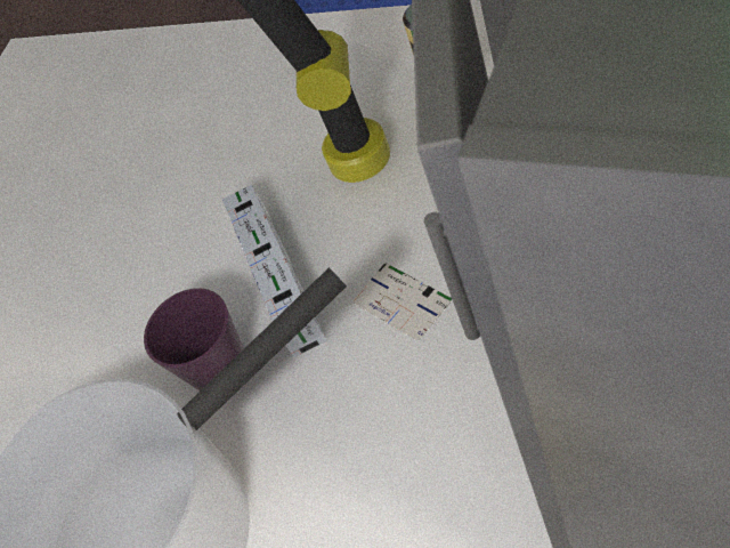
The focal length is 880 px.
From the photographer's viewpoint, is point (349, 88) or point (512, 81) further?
point (349, 88)

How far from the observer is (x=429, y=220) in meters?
0.49

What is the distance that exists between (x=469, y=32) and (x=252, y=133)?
2.314 ft

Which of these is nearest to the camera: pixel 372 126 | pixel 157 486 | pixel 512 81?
pixel 512 81

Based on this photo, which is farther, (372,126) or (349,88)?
(372,126)

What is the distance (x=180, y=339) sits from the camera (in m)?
0.85

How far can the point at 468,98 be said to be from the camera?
312 mm

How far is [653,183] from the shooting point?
24.4 centimetres

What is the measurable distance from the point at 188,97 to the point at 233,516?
59.7cm

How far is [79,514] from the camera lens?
0.81m

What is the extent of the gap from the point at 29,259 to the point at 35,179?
136 mm

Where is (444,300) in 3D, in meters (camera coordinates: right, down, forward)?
(0.075, 0.025, 0.834)

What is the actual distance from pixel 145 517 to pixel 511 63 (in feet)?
2.07

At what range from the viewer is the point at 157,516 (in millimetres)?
782

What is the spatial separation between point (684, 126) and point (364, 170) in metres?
0.70

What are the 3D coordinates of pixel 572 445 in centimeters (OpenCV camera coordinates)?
(9.6, 8.0, 41.4)

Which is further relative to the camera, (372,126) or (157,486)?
(372,126)

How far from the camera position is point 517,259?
0.30 metres

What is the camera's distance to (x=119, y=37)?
1249 millimetres

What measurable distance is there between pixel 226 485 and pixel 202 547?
62 mm

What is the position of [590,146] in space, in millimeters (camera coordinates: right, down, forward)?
(64, -36, 251)

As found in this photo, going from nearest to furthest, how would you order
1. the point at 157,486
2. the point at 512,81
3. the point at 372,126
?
1. the point at 512,81
2. the point at 157,486
3. the point at 372,126

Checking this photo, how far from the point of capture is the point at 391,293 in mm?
855
